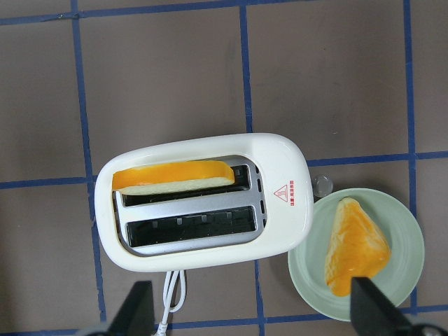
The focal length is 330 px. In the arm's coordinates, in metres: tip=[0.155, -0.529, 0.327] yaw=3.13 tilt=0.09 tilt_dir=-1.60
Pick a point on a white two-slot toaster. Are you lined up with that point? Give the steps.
White two-slot toaster: pixel (211, 241)
Spot straight below the gripper: (238, 222)
Gap right in the image ≈ -0.029 m
Gap up in the image ≈ -0.016 m
Image right, in the arm's axes = (cos(yaw), sin(yaw)) = (cos(3.13), sin(3.13)) = (-1.000, 0.012)
Image up, in the arm's axes = (-sin(yaw), cos(yaw)) = (-0.012, -1.000)
Move = gap right * image right + gap up * image up = -0.029 * (-1.000, 0.012) + (-0.016) * (-0.012, -1.000) = (0.029, 0.016) m
Target = tip + move = (0.155, -0.529) + (0.029, 0.016) = (0.184, -0.513) m
Length of the move = sqrt(0.029^2 + 0.016^2) = 0.033 m
Lined up (within 0.02 m)? 0.033 >= 0.02, so no
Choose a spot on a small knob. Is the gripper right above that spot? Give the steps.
Small knob: pixel (322, 185)
Spot straight below the gripper: (238, 222)
Gap right in the image ≈ 0.090 m
Gap up in the image ≈ 0.037 m
Image right, in the arm's axes = (cos(yaw), sin(yaw)) = (cos(3.13), sin(3.13)) = (-1.000, 0.012)
Image up, in the arm's axes = (-sin(yaw), cos(yaw)) = (-0.012, -1.000)
Move = gap right * image right + gap up * image up = 0.090 * (-1.000, 0.012) + 0.037 * (-0.012, -1.000) = (-0.090, -0.036) m
Target = tip + move = (0.155, -0.529) + (-0.090, -0.036) = (0.065, -0.565) m
Length of the move = sqrt((-0.090)^2 + (-0.036)^2) = 0.097 m
Lined up (within 0.02 m)? 0.097 >= 0.02, so no
